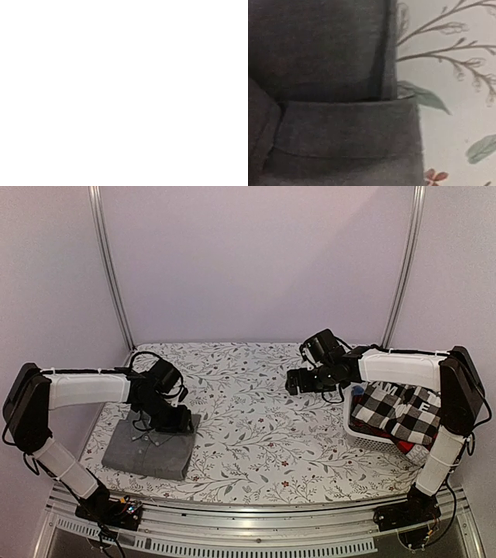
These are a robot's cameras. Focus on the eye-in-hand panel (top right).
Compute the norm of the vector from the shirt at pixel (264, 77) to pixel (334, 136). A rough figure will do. 3 centimeters
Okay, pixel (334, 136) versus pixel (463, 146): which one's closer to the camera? pixel (334, 136)
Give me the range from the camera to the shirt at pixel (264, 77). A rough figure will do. 12 centimeters
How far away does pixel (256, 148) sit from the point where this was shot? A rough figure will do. 12 centimeters
